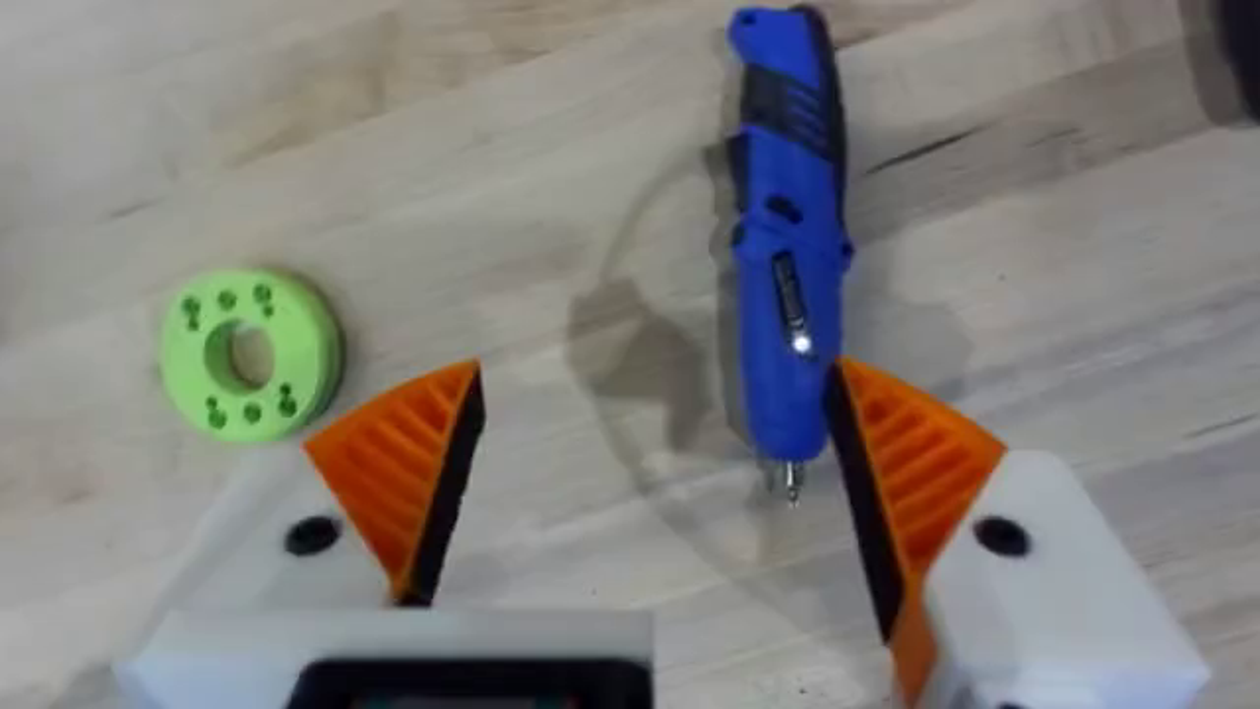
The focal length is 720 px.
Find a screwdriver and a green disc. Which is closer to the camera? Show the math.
Screwdriver: pixel (790, 235), depth ≈ 31.5 cm
Green disc: pixel (251, 355), depth ≈ 38.0 cm
Depths: 31.5 < 38.0
Answer: screwdriver
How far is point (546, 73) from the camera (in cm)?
35.7
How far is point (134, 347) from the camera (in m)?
0.388
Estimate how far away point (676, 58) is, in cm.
35.2
